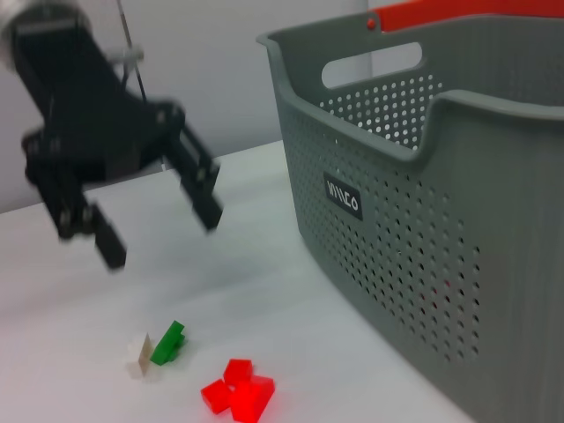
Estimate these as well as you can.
Q1. Width of the small white block at <139, 348> please. Use mm. Roughly is fine.
A1. 18 mm.

Q2. Determine the length of the small white block at <139, 348>. Use mm. Roughly is fine.
A2. 33 mm.

